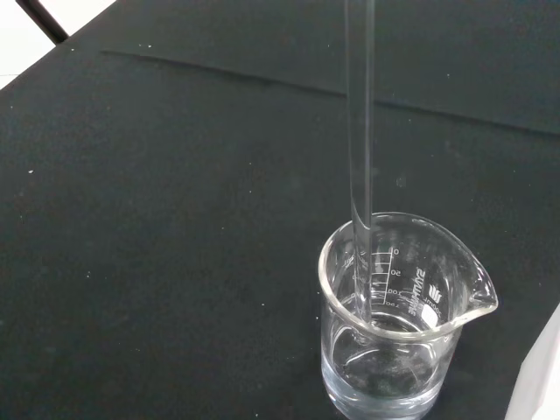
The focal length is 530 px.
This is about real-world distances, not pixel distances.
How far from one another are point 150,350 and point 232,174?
0.505 feet

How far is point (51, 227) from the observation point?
38.6cm

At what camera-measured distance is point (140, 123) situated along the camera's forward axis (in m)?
0.47

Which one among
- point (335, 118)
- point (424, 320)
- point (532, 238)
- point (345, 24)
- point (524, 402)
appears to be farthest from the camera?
point (345, 24)

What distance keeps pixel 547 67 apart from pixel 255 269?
0.34 metres

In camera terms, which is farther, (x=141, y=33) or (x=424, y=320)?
(x=141, y=33)

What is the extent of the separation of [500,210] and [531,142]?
0.08m

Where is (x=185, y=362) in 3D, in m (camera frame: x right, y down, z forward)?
(-0.056, 0.088, 0.310)

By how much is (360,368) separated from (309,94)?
299 millimetres

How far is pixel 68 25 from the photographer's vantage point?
1.936 ft

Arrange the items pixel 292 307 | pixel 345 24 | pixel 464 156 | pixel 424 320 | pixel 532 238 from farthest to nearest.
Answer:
pixel 345 24
pixel 464 156
pixel 532 238
pixel 292 307
pixel 424 320

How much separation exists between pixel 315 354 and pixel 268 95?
0.26 metres

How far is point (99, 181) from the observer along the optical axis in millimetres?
417

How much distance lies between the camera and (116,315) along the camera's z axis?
33.4 cm

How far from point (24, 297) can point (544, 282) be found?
0.33m

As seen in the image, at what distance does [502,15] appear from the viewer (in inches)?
22.21

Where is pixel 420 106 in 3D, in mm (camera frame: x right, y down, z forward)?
(119, -91, 464)

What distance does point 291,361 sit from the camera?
1.007ft

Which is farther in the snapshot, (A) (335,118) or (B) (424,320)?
(A) (335,118)

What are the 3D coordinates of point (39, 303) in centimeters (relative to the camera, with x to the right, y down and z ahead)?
(-15.4, 5.9, 34.3)

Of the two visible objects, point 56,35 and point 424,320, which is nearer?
point 424,320

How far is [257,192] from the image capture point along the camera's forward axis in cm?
40.2

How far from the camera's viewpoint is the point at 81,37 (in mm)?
571
